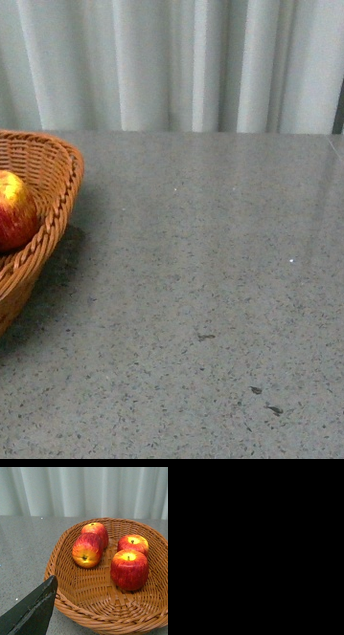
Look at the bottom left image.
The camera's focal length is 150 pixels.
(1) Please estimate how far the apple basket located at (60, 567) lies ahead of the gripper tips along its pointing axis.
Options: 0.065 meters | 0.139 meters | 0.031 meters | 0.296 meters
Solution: 0.139 meters
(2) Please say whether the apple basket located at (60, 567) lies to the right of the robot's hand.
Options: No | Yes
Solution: No
